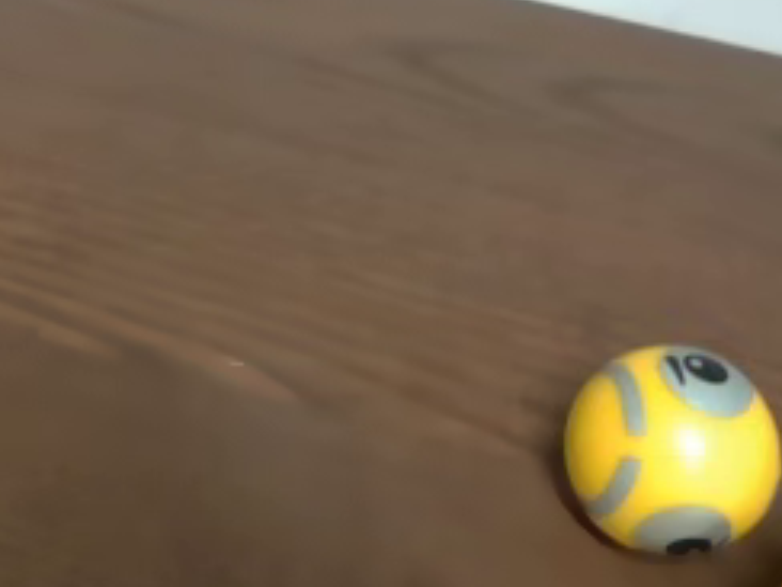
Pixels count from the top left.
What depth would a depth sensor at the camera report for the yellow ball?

27.2 centimetres.

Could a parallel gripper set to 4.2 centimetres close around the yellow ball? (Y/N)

N.

